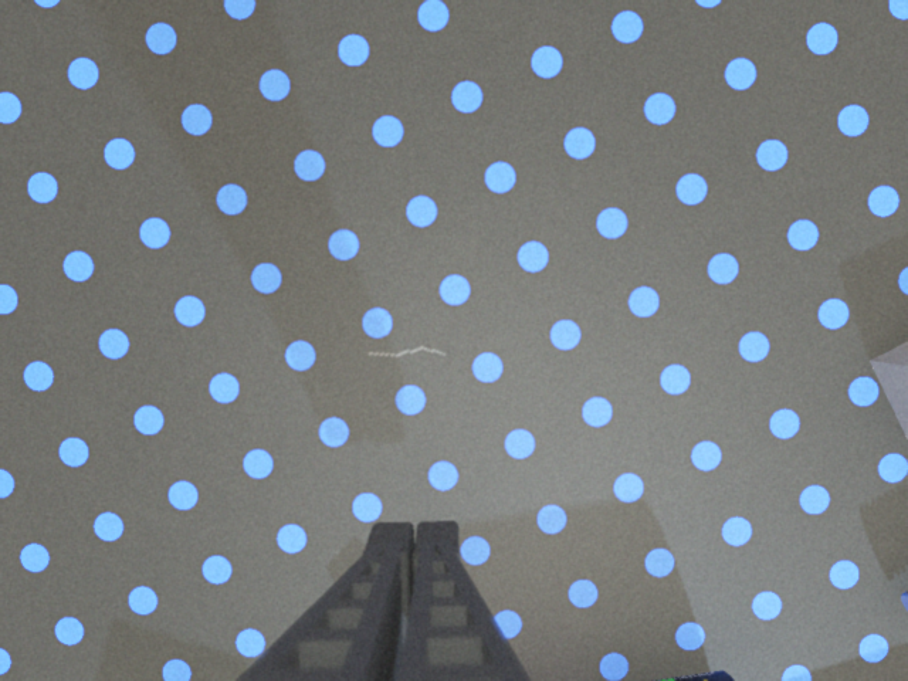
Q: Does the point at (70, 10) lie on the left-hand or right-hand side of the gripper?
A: Left
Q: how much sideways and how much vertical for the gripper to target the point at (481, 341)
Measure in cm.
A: Right: 1.7 cm / up: 5.2 cm
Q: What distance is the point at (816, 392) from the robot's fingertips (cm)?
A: 11.5 cm
